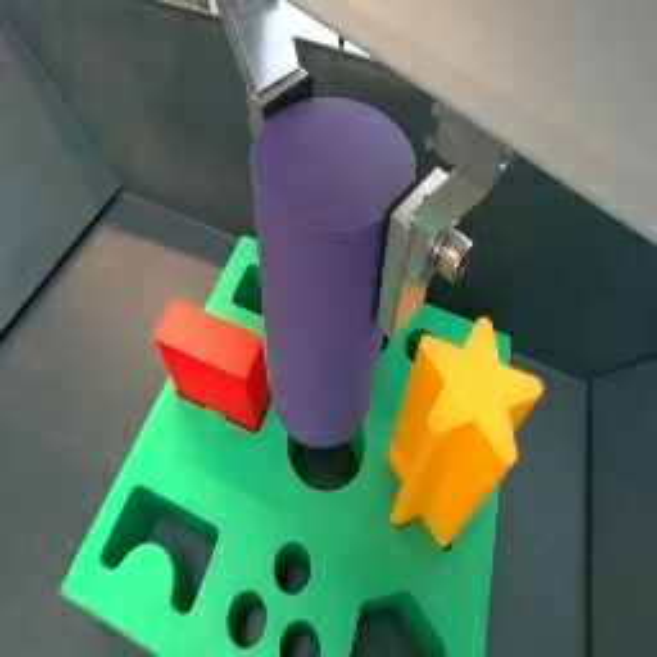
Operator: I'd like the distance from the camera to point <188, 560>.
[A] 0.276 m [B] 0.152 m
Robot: A
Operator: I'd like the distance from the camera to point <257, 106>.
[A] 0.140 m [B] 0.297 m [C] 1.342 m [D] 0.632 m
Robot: A
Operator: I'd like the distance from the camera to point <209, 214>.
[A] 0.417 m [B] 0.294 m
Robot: A
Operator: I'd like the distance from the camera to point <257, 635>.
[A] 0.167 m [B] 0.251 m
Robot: B
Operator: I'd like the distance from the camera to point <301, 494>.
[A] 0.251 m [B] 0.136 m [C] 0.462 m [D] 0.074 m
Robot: A
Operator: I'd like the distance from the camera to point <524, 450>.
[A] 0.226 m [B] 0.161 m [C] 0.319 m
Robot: C
